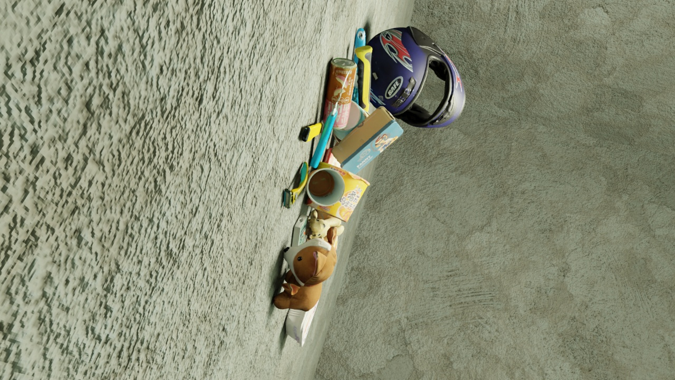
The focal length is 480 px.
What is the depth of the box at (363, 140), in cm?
115.9
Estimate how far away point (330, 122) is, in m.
1.028
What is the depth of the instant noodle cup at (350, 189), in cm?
116.7
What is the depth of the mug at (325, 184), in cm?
104.2
